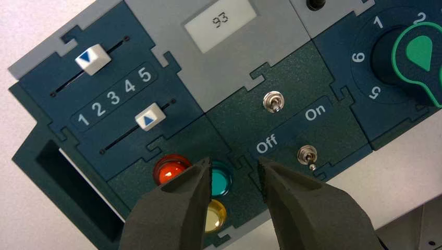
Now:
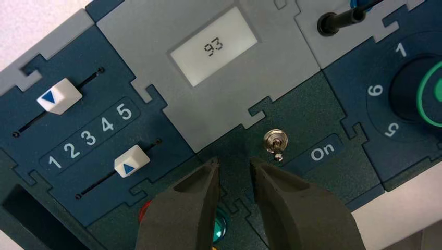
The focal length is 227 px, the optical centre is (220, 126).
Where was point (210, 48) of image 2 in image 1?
[218, 21]
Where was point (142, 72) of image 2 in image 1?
[161, 40]
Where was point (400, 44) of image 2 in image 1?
[376, 17]
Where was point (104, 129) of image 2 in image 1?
[127, 90]
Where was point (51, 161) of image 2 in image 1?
[80, 119]
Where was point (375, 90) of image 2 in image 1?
[358, 57]
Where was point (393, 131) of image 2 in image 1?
[376, 94]
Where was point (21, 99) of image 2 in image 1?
[59, 64]
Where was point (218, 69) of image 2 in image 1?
[224, 38]
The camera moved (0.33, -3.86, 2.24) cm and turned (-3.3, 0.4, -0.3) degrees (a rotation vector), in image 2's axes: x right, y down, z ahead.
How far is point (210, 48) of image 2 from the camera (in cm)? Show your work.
In image 1: (218, 21)
Lens distortion: small
Corrected for the turn = (218, 21) rotated by (3.3, -0.4, 0.3) degrees = (217, 5)
Parallax in y = 5 - 48 = -43 px
Pixels from centre = 5 - 126 = -121 px
Depth = (focal length * move down - pixels from centre * move ahead) / parallax = (227 * (-3.86) - (-121) * 2.24) / (-43) = (-876.22 - (-271.04)) / (-43) = -605.18 / (-43) = 14.1 cm
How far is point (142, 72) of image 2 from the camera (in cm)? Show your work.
In image 1: (161, 40)
Lens distortion: small
Corrected for the turn = (161, 40) rotated by (3.3, -0.4, 0.3) degrees = (158, 24)
Parallax in y = 24 - 72 = -48 px
Pixels from centre = 24 - 126 = -102 px
Depth = (focal length * move down - pixels from centre * move ahead) / parallax = (227 * (-3.86) - (-102) * 2.24) / (-48) = (-876.22 - (-228.48)) / (-48) = -647.74 / (-48) = 13.5 cm
